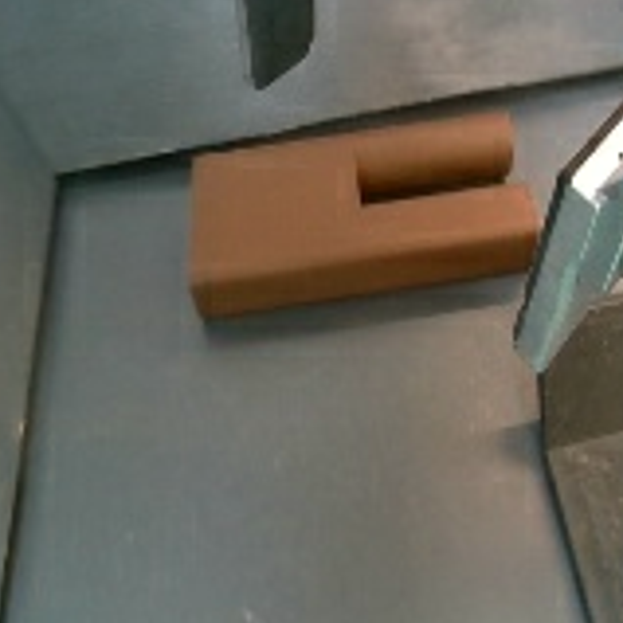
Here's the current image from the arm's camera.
Of the surface at 342,405 and the surface at 577,135, nearest the camera position is the surface at 342,405.
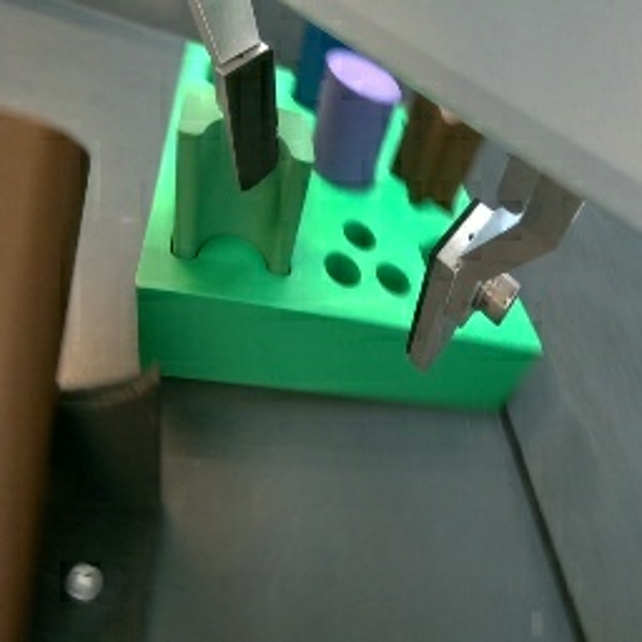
Of the surface at 156,485 and the surface at 109,262, nearest the camera position is the surface at 156,485.
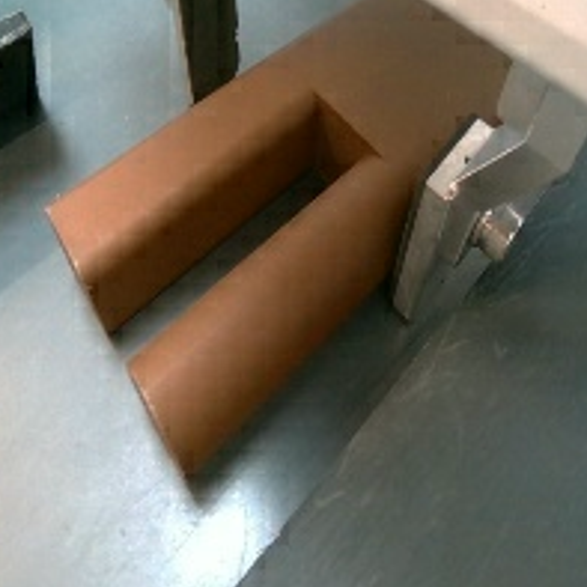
Of the surface at 478,505 and the surface at 439,239, nearest the camera position is the surface at 478,505.
